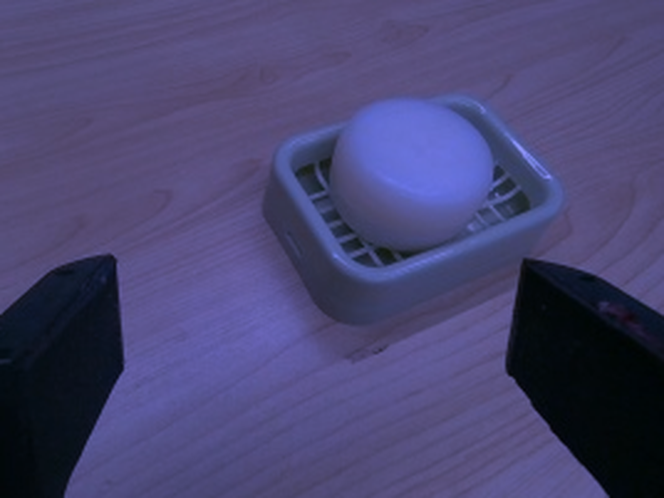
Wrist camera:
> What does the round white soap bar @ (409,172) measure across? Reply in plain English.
Around 2.5 in, I'd say.
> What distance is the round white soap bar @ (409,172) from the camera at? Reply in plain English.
Its depth is about 8.3 in.
